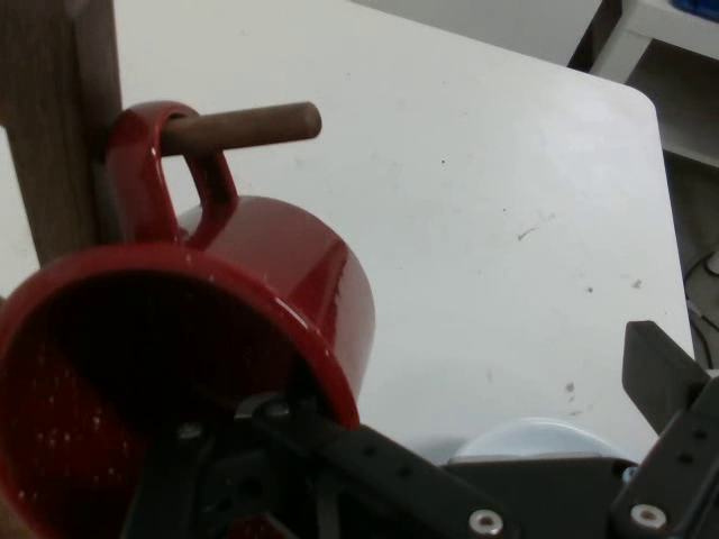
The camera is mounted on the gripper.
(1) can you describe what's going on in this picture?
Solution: a red mug hangs by its handle from a wooden stand, with a black gripper reaching in at the bottom of the view. below is a white table with a few dark marks on it, and part of a round white object shows behind the gripper. there's another white surface and some cables off to the right.
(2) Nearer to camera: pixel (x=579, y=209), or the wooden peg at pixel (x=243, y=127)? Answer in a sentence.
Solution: Out of pixel (x=579, y=209) and the wooden peg at pixel (x=243, y=127), closest to the camera is the wooden peg at pixel (x=243, y=127).
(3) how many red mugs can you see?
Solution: there's just one red mug.
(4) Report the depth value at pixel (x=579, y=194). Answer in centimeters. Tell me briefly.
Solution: The camera is separated from pixel (x=579, y=194) by 62.3 centimeters.
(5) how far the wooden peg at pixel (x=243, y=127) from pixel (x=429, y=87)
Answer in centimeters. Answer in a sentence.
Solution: The distance of the wooden peg at pixel (x=243, y=127) from pixel (x=429, y=87) is about 53.0 centimeters.
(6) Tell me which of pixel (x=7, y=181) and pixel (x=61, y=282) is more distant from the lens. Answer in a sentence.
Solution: Comparing how far pixel (x=7, y=181) and pixel (x=61, y=282) are from the camera, the farther is pixel (x=7, y=181).
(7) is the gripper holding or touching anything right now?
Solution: it looks like one of its fingers is inside the red mug, up against the rim.
